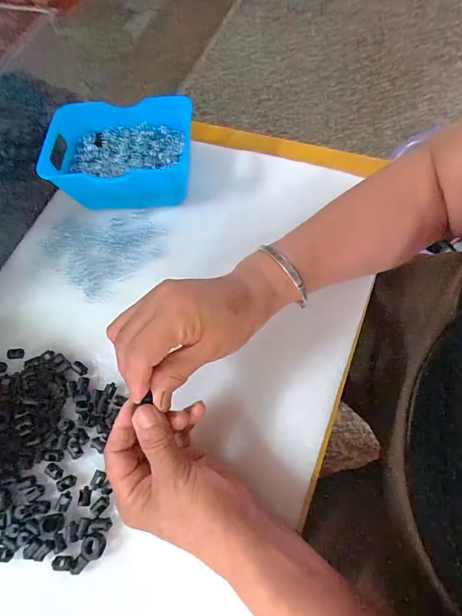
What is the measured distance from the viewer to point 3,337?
377mm

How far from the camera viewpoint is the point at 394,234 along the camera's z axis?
1.037 ft

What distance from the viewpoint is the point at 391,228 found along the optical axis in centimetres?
31.2

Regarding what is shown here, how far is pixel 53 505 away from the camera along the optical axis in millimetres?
306

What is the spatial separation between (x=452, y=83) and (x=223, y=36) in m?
0.71

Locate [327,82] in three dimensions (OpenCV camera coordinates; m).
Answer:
(0.294, -0.688, 1.147)

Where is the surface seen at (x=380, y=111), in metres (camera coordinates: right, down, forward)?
(0.439, -0.579, 1.108)

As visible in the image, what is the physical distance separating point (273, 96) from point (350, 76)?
239 mm

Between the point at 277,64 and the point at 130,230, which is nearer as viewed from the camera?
the point at 130,230

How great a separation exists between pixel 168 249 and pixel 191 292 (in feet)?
0.51

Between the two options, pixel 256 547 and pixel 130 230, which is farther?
pixel 130 230

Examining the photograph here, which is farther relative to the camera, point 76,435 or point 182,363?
point 76,435

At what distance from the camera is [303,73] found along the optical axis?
3.832ft

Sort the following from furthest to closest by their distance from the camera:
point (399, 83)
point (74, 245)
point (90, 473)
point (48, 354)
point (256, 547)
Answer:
point (399, 83) > point (74, 245) > point (48, 354) > point (90, 473) > point (256, 547)

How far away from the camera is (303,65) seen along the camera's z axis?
1.18 meters

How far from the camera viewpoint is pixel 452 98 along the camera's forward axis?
3.617 feet

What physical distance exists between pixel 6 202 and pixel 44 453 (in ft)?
0.86

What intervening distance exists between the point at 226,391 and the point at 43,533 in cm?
18.1

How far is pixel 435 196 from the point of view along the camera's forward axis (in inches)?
11.83

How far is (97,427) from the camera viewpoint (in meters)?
0.33

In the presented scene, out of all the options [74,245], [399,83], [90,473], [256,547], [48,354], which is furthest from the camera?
[399,83]

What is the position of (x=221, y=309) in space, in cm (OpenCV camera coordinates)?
(-0.6, 0.1, 25.6)

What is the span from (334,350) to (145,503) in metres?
0.20
